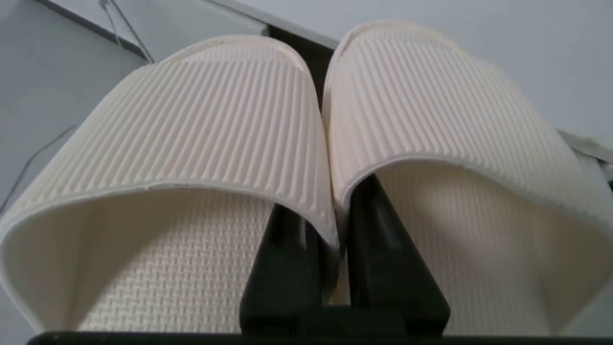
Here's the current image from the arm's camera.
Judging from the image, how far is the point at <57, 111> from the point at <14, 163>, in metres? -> 0.28
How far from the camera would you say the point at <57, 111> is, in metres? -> 1.40
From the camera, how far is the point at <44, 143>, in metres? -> 1.32
